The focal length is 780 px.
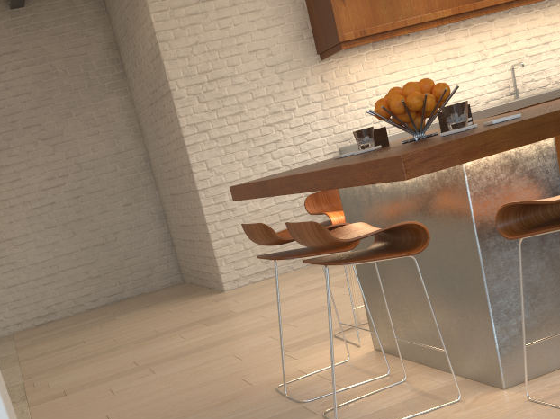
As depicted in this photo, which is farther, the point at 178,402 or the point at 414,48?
the point at 414,48

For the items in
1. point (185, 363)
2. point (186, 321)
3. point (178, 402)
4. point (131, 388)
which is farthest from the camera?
point (186, 321)

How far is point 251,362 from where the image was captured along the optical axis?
4.10 meters

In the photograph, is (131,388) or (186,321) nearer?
(131,388)

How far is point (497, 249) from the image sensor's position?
280 cm

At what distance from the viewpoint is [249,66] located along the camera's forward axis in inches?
271

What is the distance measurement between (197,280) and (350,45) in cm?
254

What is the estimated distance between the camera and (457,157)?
2.37 metres

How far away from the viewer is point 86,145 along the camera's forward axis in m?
7.91

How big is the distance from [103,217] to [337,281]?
3.04 metres

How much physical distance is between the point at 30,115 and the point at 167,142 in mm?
1532

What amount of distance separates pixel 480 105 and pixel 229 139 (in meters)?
2.43

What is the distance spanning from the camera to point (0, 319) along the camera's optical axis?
7.55 meters

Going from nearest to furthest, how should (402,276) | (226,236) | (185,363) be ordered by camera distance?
(402,276) → (185,363) → (226,236)

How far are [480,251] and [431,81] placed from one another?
2.59 ft

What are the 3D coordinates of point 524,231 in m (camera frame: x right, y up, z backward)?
(0.78, -0.08, -2.58)

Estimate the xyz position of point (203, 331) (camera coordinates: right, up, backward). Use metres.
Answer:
(-0.51, -0.82, -5.28)

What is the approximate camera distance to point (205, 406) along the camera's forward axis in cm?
349

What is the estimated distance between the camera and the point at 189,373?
4.19 m

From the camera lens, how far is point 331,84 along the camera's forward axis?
7.13 meters

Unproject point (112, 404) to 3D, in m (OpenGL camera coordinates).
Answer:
(-0.87, -1.00, -3.94)

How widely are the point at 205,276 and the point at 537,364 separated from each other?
4.67m

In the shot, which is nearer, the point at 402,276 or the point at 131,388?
the point at 402,276
